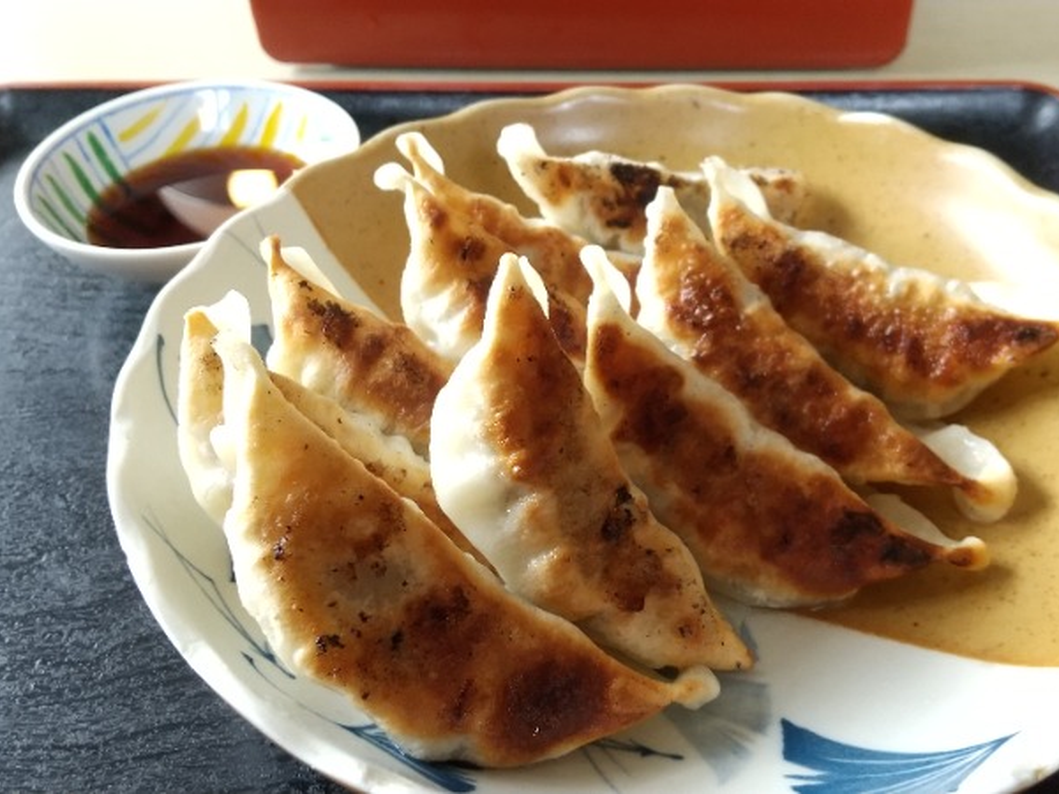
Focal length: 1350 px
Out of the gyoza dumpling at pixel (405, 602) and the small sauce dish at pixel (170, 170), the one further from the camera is the small sauce dish.
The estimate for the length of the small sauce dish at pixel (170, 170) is 4 inches.
